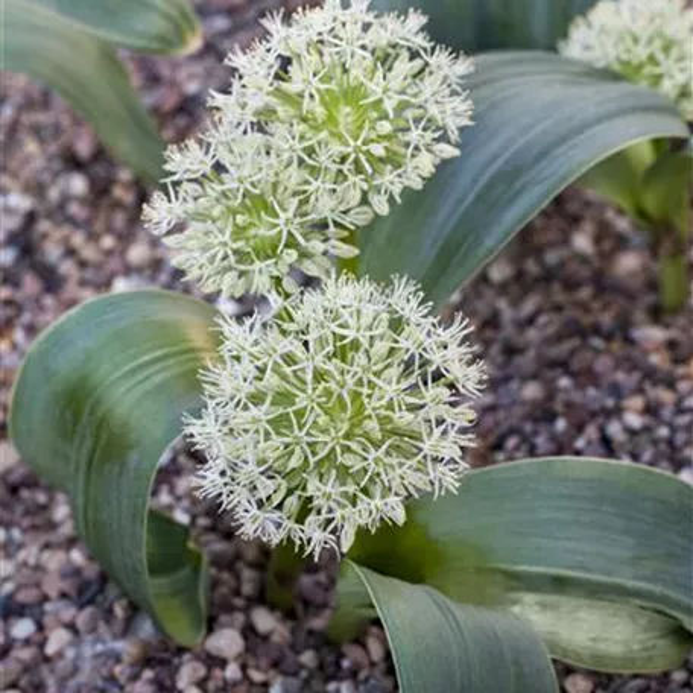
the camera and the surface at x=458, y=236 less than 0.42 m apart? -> No
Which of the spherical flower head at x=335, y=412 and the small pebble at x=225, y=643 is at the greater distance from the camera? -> small pebble
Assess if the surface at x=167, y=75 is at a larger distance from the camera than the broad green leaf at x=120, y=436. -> Yes
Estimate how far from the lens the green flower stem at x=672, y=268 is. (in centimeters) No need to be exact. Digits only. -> 87
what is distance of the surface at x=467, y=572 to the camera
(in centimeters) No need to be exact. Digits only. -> 71
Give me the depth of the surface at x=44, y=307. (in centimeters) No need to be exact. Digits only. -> 90
